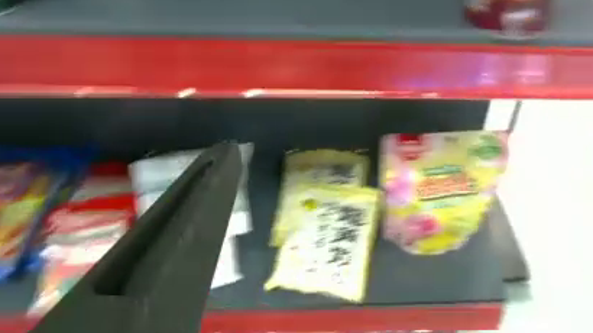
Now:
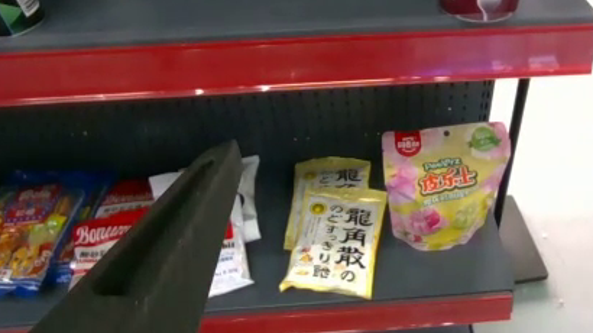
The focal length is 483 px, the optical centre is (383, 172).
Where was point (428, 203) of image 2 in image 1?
[425, 208]
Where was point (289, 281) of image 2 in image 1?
[276, 280]
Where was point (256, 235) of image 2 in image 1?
[244, 229]
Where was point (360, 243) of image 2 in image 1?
[351, 244]
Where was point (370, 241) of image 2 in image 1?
[362, 242]
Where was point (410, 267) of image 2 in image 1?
[400, 270]
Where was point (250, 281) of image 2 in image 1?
[237, 278]
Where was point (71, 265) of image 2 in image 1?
[46, 251]
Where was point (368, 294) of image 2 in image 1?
[357, 297]
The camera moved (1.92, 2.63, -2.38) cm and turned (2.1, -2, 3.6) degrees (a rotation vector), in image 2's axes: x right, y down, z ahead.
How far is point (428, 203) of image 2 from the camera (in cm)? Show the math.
In image 1: (425, 208)
Lens distortion: small
Corrected for the turn = (425, 208) rotated by (-2.1, 2, -3.6) degrees = (445, 223)
Shift in y = 223 − 203 = 20 px
Pixels from centre = 223 − 172 = 51 px
Depth = (focal length × move down − pixels from centre × move ahead) ÷ shift = (483 × 2.63 − 51 × (-2.38)) ÷ 20 = (1270.29 − (-121.38)) ÷ 20 = 1391.67 ÷ 20 = 69.6 cm
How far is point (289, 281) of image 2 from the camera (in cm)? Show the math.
In image 1: (276, 280)
Lens distortion: small
Corrected for the turn = (276, 280) rotated by (-2.1, 2, -3.6) degrees = (300, 304)
Shift in y = 304 − 281 = 23 px
Pixels from centre = 304 − 172 = 132 px
Depth = (focal length × move down − pixels from centre × move ahead) ÷ shift = (483 × 2.63 − 132 × (-2.38)) ÷ 23 = (1270.29 − (-314.16)) ÷ 23 = 1584.45 ÷ 23 = 68.9 cm
